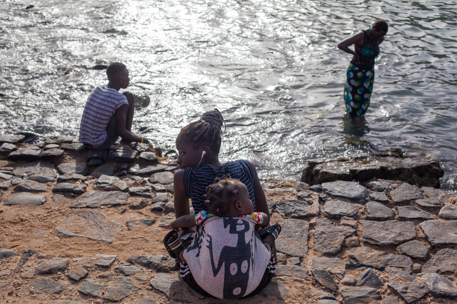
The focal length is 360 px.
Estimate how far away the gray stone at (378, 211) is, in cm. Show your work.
Opposite edges: (366, 211), (393, 211)
Real size ≈ 27.1 cm
Size in pixels = 393 - 366 = 27 px
Distance from the camera = focal length * real size / size in pixels = 360 * 27.1 / 27 = 361.3 cm
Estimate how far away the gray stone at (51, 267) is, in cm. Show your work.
Opposite edges: (34, 271), (69, 263)
Real size ≈ 26.0 cm
Size in pixels = sqrt((69 - 34)^2 + (271 - 263)^2) = 36 px
Distance from the camera = focal length * real size / size in pixels = 360 * 26.0 / 36 = 260.0 cm
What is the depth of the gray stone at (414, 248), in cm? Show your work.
Opposite edges: (398, 246), (427, 255)
Real size ≈ 25.9 cm
Size in pixels = sqrt((427 - 398)^2 + (255 - 246)^2) = 30 px
Distance from the camera = focal length * real size / size in pixels = 360 * 25.9 / 30 = 310.8 cm
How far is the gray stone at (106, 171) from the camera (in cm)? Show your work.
Opposite edges: (91, 173), (118, 168)
Real size ≈ 35.7 cm
Size in pixels = sqrt((118 - 91)^2 + (173 - 168)^2) = 27 px
Distance from the camera = focal length * real size / size in pixels = 360 * 35.7 / 27 = 476.0 cm
